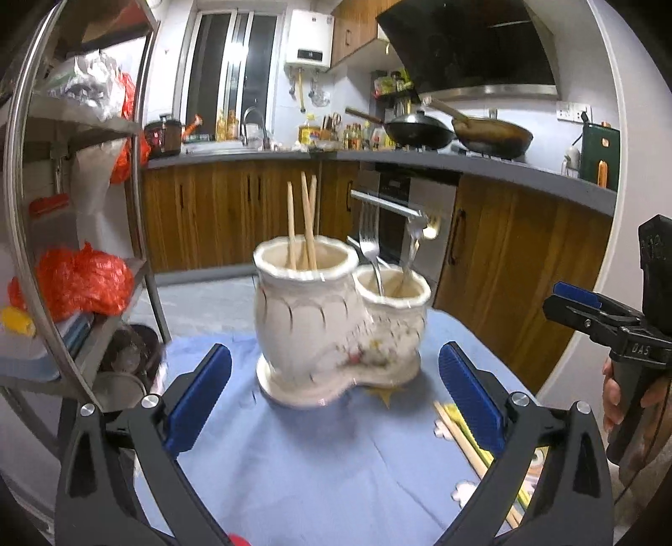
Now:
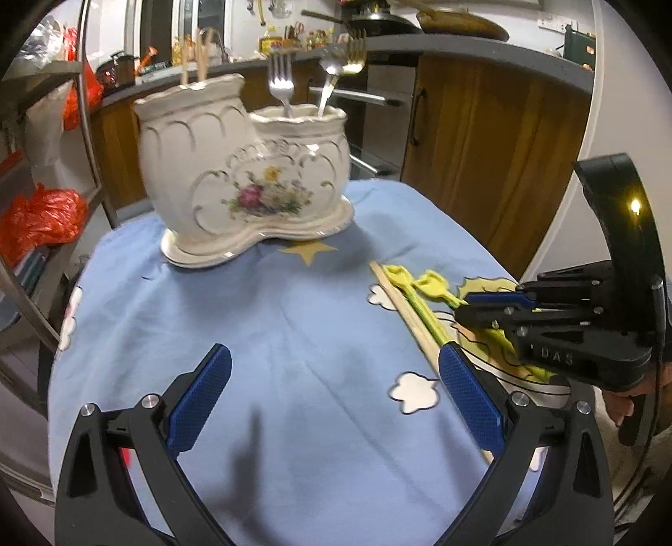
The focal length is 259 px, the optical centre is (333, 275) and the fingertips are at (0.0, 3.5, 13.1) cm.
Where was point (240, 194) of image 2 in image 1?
[348, 357]
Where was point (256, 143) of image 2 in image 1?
[367, 319]
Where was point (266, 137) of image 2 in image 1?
[374, 314]
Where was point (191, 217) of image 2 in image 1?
[307, 375]
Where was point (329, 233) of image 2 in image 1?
[405, 380]
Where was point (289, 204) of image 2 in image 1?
[381, 363]
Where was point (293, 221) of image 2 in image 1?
[380, 374]
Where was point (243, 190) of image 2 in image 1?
[351, 354]
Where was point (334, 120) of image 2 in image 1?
[425, 302]
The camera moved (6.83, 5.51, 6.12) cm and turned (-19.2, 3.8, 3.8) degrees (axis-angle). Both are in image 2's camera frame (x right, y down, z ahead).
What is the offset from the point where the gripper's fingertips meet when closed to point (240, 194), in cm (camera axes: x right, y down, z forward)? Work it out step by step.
In image 1: (348, 357)
Lens distortion: too large to triangulate
Estimated depth ≈ 17.1 cm
Right of the camera ≈ -6.7 cm
Down from the camera ≈ -5.8 cm
From the fingertips = (right, down, depth) − fingertips = (-6.7, -5.8, 17.1) − (0.0, 3.5, 13.1) = (-6.7, -9.3, 4.0) cm
Between the fingers? no
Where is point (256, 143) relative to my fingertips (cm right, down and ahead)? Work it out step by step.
In image 1: (367, 319)
Lens distortion: too large to triangulate
Estimated depth ≈ 16.1 cm
Right of the camera ≈ -5.4 cm
Down from the camera ≈ -9.4 cm
From the fingertips = (right, down, depth) − fingertips = (-5.4, -9.4, 16.1) − (0.0, 3.5, 13.1) = (-5.4, -12.9, 3.0) cm
Between the fingers? no
